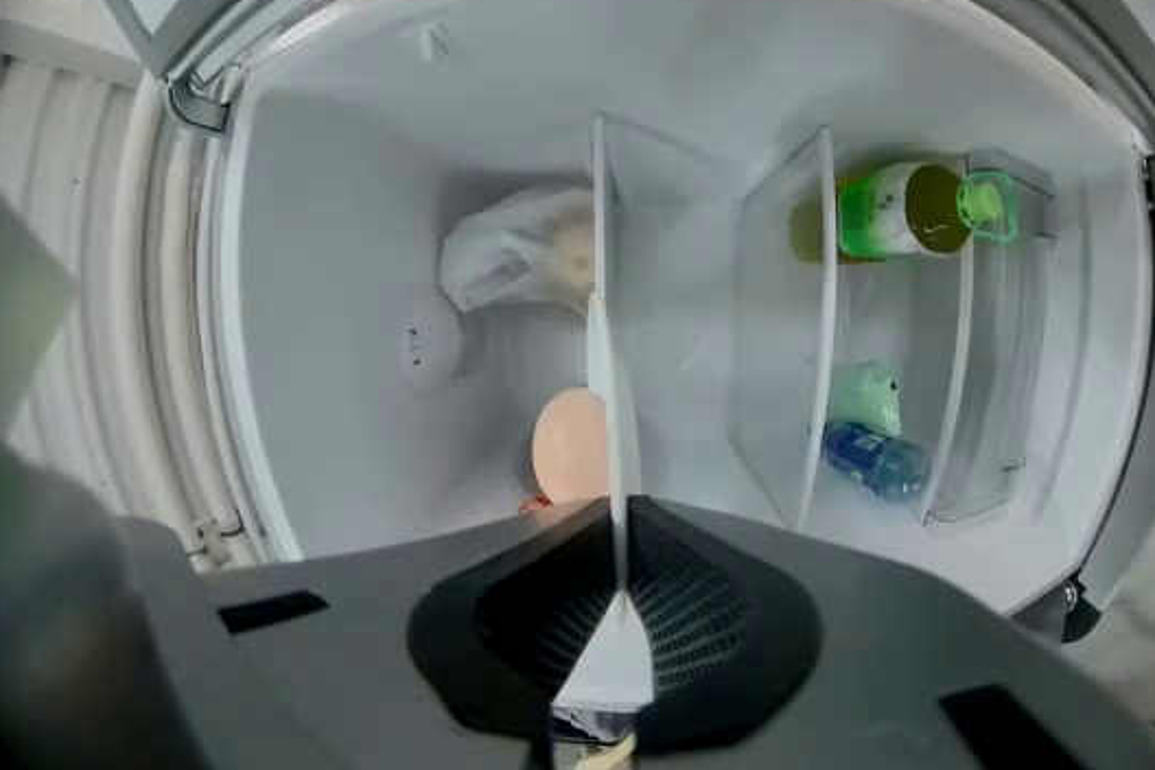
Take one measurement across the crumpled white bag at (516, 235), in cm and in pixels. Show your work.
True span ≈ 12.9 cm
Edges: (516, 193), (516, 302)
Apparent span = 302 - 193 = 109 px
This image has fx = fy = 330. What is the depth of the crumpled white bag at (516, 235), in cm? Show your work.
Depth = focal length * true span / apparent span = 330 * 12.9 / 109 = 39.1 cm
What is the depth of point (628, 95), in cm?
21.4
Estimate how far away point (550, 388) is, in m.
0.568
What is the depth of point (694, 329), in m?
0.550
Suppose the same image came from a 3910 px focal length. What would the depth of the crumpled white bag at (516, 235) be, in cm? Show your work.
Depth = focal length * true span / apparent span = 3910 * 12.9 / 109 = 462.7 cm
